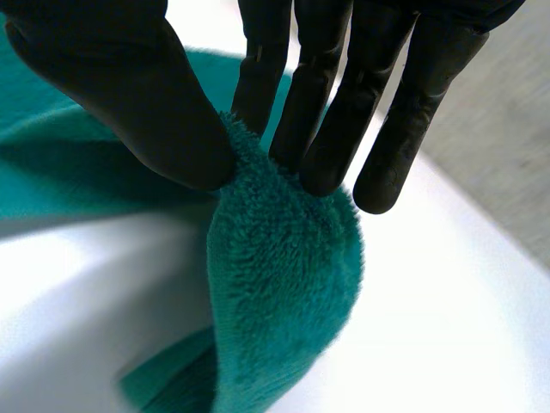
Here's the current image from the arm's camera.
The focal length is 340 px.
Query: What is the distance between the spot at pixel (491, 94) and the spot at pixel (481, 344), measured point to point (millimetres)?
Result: 439 millimetres
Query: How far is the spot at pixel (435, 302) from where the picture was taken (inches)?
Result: 13.8 inches
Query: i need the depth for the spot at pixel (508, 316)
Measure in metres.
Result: 0.407 metres
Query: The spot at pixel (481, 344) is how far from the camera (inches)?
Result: 13.5 inches
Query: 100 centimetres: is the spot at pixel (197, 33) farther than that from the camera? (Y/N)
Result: N
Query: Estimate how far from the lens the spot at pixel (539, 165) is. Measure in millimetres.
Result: 569 millimetres
